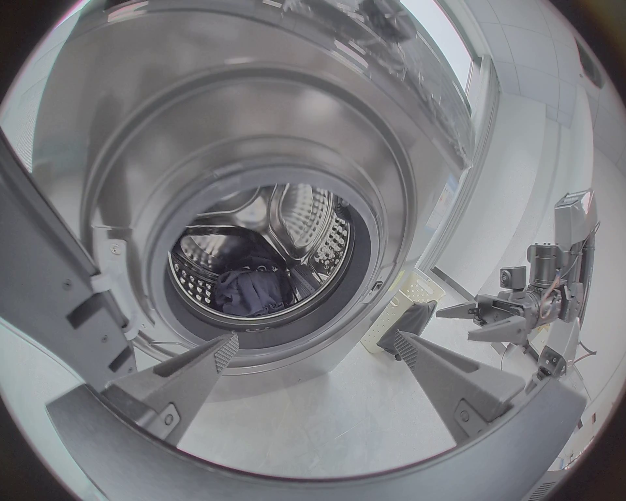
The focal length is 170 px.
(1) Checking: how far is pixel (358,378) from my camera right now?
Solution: 56.7 centimeters
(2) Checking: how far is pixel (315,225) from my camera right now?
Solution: 56.6 centimeters
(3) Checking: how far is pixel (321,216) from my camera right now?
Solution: 55.2 centimeters
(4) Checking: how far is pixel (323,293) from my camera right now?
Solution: 36.2 centimeters
